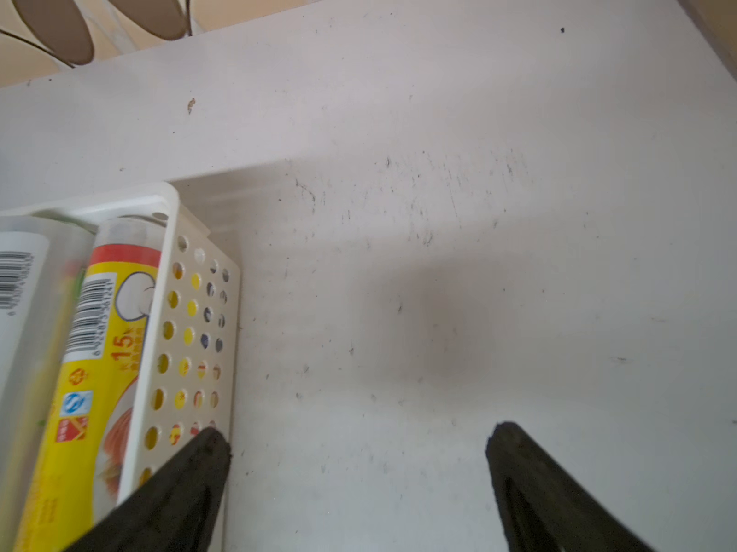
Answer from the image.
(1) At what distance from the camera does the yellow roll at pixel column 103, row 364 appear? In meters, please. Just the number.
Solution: 0.141
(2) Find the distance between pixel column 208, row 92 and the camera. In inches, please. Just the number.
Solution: 12.5
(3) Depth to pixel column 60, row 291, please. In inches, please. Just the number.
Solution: 6.3
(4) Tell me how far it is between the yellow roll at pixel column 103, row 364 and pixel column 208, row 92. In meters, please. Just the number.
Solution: 0.288
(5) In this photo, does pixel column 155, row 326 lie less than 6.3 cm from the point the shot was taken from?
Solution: No
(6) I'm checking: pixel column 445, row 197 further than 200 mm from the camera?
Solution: Yes
